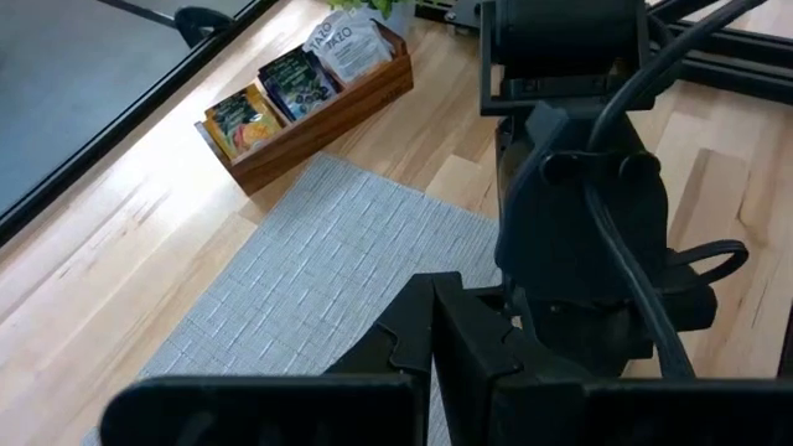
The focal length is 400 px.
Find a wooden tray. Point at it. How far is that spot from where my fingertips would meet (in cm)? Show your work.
Where the fingertips would meet: at (436, 296), depth ≈ 11.0 cm
Wooden tray: at (376, 91), depth ≈ 47.0 cm
Ahead = object depth − fingertip depth = 47.0 − 11.0 = 36.0 cm
Right of the fingertips ≈ -3.8 cm
Down from the fingertips ≈ -17.8 cm
Straight-line distance = √(ahead² + right² + down²) = √(36.0² + (-3.8)² + (-17.8)²) = 40.3 cm
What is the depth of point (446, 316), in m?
0.08
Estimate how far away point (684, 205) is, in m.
0.38
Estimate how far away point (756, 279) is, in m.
0.34
